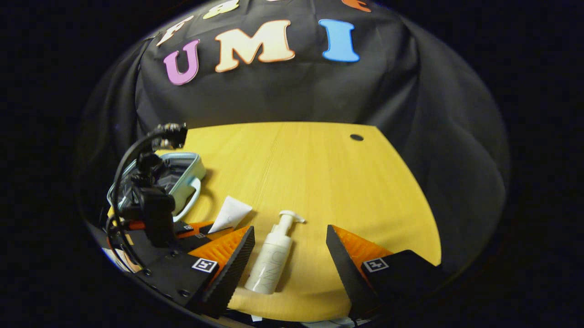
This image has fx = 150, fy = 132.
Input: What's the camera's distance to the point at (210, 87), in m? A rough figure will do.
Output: Approximately 0.53 m.
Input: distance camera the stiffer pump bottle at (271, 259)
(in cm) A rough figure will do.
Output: Approximately 17 cm.
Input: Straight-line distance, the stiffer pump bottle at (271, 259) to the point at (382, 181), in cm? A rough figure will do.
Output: Approximately 33 cm.
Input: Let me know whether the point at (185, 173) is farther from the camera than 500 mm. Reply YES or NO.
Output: NO.
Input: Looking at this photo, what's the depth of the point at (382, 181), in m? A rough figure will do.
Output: Approximately 0.34 m.
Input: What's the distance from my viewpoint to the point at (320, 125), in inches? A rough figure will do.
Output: Approximately 25 in.
